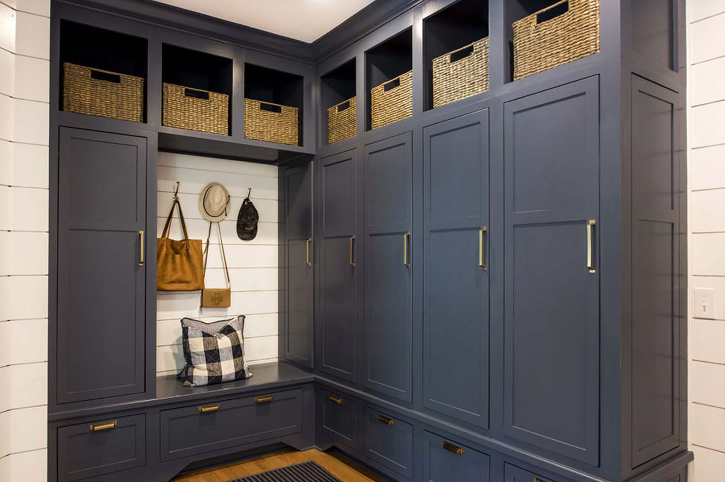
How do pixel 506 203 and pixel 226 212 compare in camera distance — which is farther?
pixel 226 212

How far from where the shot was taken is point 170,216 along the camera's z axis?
3434mm

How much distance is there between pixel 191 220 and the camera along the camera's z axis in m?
3.52

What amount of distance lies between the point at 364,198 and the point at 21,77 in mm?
1782

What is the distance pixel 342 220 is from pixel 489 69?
1.33 meters

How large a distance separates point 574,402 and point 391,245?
4.17ft

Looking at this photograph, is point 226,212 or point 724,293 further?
point 226,212

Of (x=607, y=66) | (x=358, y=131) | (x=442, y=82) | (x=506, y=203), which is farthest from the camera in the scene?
(x=358, y=131)

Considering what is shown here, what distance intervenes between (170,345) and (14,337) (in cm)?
130

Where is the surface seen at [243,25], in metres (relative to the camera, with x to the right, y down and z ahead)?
(-0.75, -1.35, 3.17)

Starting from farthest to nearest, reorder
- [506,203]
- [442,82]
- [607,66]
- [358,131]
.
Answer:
[358,131] > [442,82] > [506,203] > [607,66]

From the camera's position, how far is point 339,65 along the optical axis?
3307 mm

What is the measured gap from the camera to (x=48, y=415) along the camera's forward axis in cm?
260

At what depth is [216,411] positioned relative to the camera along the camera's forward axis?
3.10 meters

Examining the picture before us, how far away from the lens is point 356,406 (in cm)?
310

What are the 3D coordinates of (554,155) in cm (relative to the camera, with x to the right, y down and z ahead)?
(77, -34, 202)

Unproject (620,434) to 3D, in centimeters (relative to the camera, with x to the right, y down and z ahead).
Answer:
(91, 68, 179)

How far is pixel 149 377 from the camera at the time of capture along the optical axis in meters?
2.88

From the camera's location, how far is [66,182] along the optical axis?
8.73ft

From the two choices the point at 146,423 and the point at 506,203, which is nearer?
the point at 506,203

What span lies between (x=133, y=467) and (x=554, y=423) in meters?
2.26

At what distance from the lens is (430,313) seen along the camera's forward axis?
8.52ft

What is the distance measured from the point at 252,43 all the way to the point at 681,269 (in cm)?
272
